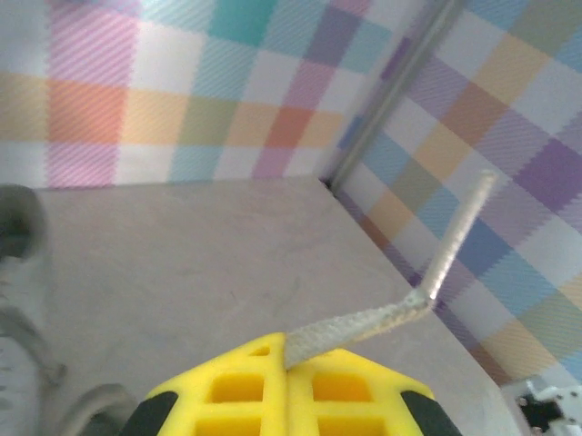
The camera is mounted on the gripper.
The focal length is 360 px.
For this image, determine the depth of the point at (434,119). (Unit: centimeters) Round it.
71 cm
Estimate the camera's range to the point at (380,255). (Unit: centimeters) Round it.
73 cm
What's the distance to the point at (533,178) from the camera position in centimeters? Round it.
59 cm
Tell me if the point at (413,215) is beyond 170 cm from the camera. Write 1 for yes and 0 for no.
0
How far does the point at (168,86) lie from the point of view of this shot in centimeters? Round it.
49 cm
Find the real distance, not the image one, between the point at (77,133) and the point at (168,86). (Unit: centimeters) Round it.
13 cm
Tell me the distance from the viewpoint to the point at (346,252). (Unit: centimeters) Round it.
69 cm
